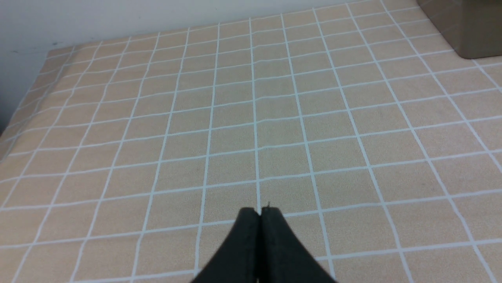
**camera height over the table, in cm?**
23.2 cm

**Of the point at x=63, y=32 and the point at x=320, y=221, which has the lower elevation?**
the point at x=320, y=221

